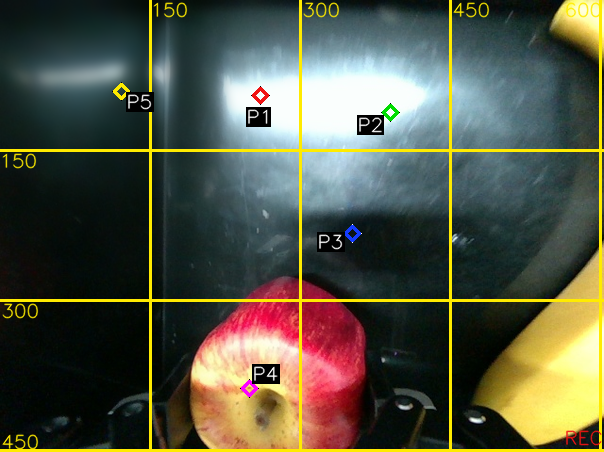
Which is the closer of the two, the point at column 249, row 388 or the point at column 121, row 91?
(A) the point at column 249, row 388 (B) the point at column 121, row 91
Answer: (A)
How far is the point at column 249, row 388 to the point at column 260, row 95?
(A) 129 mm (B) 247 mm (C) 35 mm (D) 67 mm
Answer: (A)
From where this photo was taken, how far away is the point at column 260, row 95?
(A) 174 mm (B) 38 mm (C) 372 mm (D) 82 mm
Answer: (A)
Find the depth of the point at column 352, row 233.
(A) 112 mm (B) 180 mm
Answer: (B)
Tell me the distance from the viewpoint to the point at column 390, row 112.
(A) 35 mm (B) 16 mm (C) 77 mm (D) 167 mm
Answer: (D)
